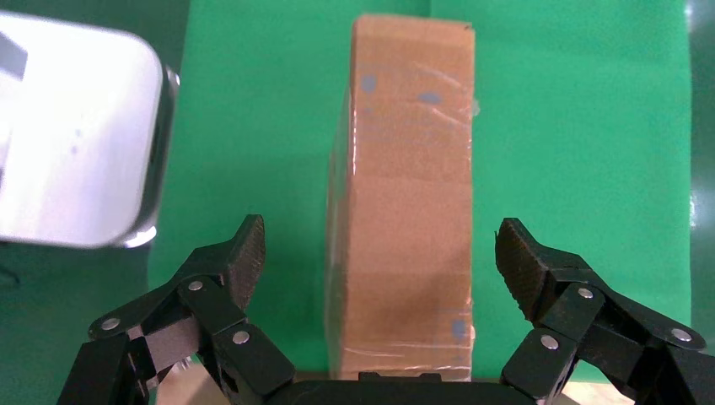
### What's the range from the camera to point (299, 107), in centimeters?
33.6 centimeters

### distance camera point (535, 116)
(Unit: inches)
14.2 inches

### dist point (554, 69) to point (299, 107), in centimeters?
25.6 centimeters

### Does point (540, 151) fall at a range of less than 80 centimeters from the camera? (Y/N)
Y

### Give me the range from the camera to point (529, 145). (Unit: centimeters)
35.6 centimeters

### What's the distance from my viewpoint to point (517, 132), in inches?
14.0 inches

